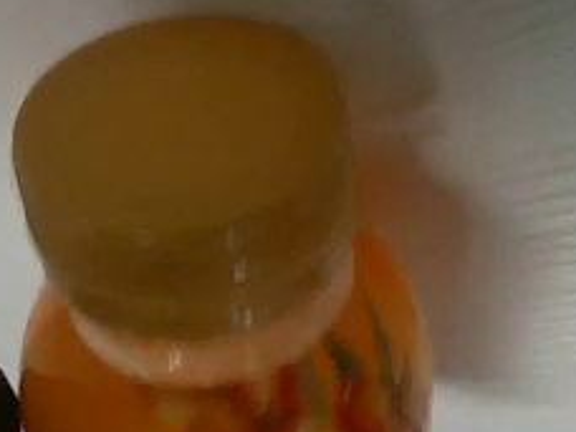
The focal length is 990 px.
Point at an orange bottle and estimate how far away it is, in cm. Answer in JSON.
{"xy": [226, 370], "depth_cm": 11.8}
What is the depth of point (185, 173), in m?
0.107
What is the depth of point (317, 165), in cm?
11.0
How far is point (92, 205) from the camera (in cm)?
10.6
